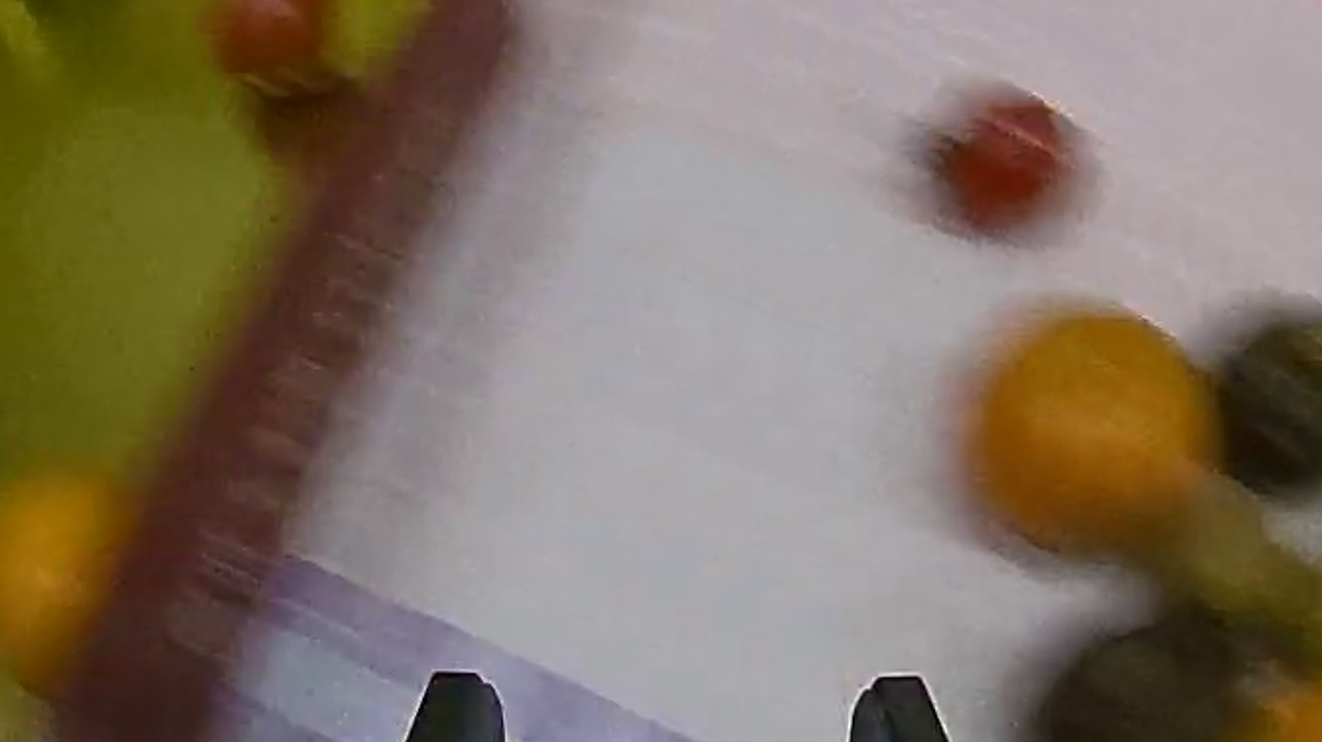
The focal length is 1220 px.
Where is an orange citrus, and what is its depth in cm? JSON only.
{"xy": [1092, 435], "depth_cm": 18.0}
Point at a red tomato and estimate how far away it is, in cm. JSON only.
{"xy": [1003, 158], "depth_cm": 22.5}
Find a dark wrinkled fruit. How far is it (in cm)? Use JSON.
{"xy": [1299, 381], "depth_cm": 19.0}
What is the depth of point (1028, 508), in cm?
18.8
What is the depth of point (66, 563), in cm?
17.7
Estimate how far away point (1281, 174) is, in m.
0.245
